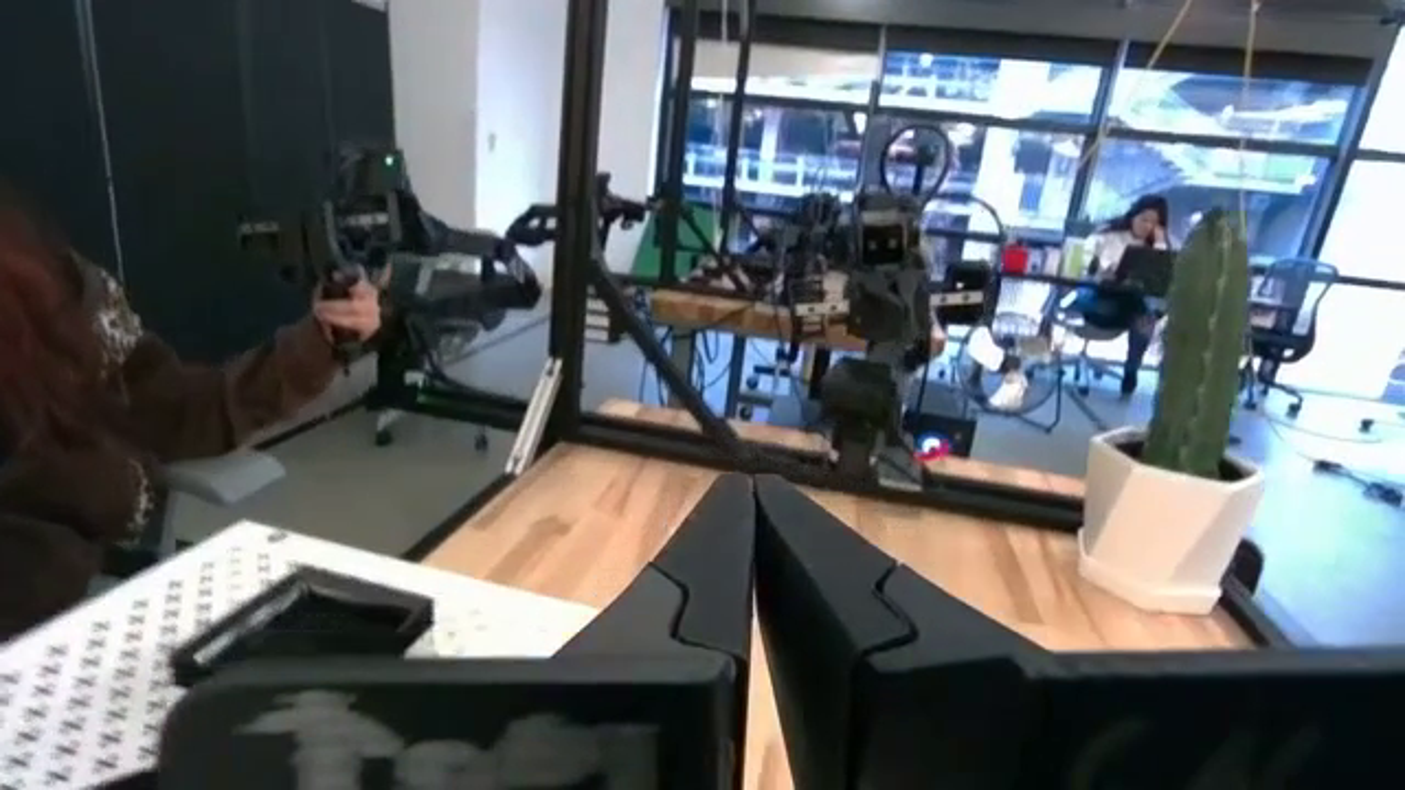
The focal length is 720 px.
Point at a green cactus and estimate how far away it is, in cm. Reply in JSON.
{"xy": [1177, 439], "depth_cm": 65.7}
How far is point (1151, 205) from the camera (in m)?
4.148
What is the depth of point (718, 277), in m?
2.198
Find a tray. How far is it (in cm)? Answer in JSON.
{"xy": [110, 672], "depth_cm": 26.1}
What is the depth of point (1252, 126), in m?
4.193
